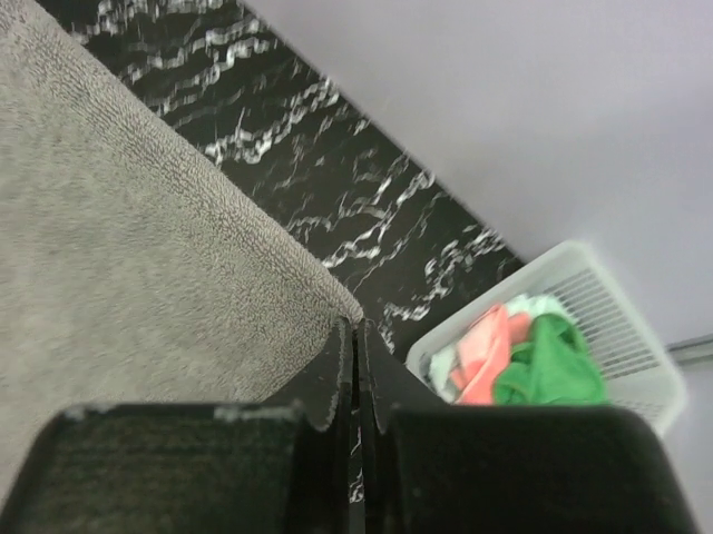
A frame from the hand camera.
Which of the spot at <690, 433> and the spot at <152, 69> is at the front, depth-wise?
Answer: spot at <690, 433>
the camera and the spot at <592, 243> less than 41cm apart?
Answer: No.
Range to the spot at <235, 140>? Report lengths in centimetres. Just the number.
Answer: 61.7
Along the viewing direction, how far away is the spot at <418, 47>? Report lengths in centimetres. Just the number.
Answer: 57.7
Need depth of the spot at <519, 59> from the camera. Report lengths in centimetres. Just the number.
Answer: 50.5
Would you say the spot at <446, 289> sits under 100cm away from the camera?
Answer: Yes.
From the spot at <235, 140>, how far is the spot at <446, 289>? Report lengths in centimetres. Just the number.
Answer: 37.0
